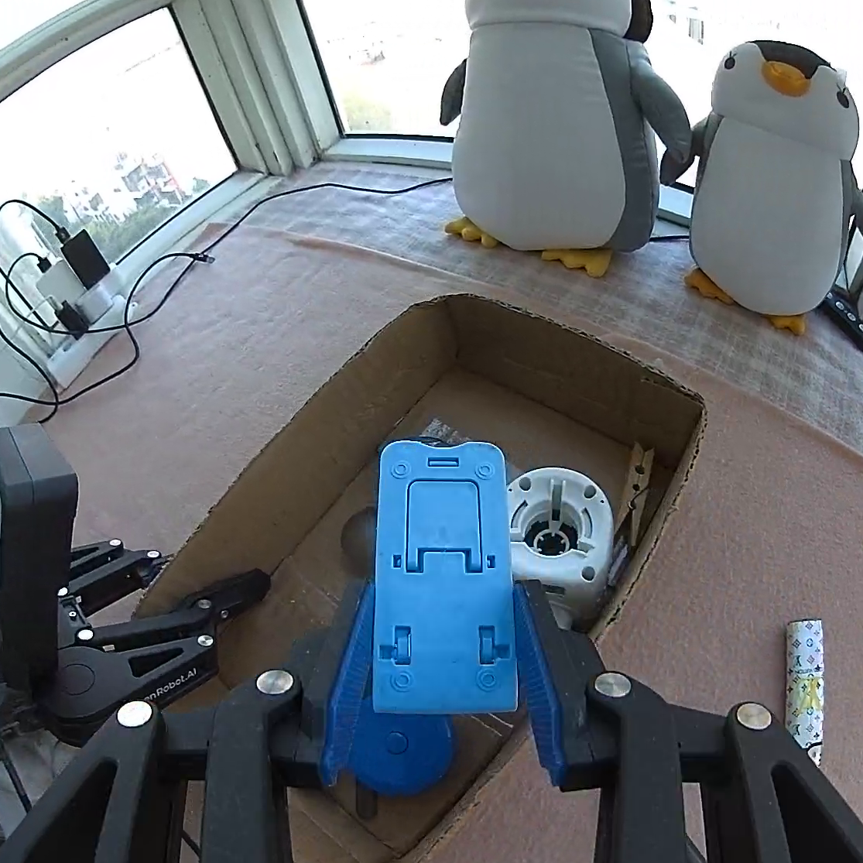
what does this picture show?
a robot gripper holding a blue plastic piece above an open cardboard box, with plush penguins by the windows in the background.
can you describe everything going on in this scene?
a black gripper with blue pads is holding a flat blue plastic piece over an open cardboard box that has a few things in it, including a round white part. two plush penguins sit by the windows behind it, and there are black cables and chargers plugged in on the left. another black robot gripper reaches in from the left side, and a small patterned cylinder lies on the pinkish cloth to the right.
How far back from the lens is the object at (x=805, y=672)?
6.7 inches.
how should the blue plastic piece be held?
by its sides, with a gentle grip
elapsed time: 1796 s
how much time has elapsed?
1796 s
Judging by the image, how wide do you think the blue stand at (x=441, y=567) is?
1.3 inches.
